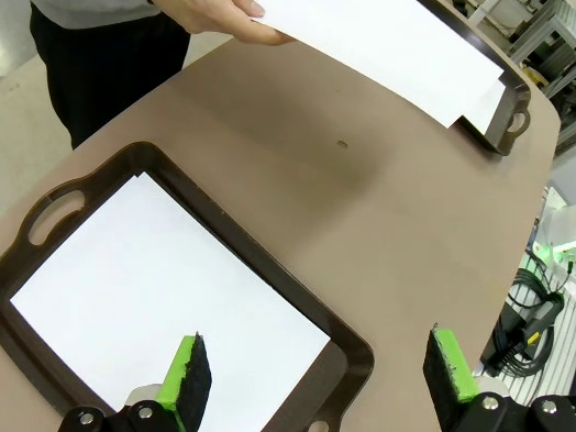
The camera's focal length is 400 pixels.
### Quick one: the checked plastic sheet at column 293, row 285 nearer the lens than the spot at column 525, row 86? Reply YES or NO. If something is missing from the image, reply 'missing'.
missing

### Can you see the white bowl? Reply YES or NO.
NO.

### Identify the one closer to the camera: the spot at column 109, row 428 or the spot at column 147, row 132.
The spot at column 109, row 428.

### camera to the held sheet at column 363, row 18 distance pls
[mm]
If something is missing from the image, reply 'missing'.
~326 millimetres.

